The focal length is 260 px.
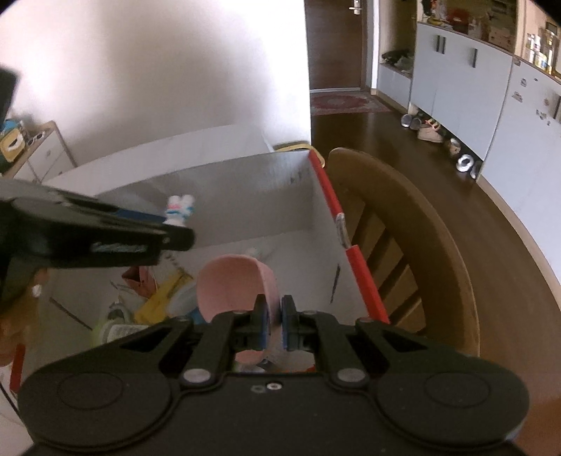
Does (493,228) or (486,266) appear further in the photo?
(493,228)

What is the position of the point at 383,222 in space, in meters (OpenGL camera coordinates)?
(0.152, 0.024, -0.345)

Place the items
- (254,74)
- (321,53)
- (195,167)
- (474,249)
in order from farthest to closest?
(321,53), (474,249), (254,74), (195,167)

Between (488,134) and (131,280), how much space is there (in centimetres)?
189.7

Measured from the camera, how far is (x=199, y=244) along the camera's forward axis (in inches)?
11.70

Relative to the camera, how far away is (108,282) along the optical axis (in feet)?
0.904

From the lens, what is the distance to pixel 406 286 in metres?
0.321

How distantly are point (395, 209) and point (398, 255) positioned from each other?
0.071 metres

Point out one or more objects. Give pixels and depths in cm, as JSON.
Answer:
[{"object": "pink cup", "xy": [232, 284], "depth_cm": 15.2}, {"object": "curved wooden chair", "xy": [431, 253], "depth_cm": 24.9}]

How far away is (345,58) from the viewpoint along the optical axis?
7.213ft

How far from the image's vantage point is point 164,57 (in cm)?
82.2

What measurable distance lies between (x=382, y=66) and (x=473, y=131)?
4.359ft

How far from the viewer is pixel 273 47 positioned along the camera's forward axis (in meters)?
0.890

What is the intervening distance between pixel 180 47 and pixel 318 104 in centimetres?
172.6

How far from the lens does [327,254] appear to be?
0.226m

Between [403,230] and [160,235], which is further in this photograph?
[403,230]

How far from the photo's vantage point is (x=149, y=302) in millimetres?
223

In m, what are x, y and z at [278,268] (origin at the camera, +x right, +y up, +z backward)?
(0.003, -0.030, -0.273)
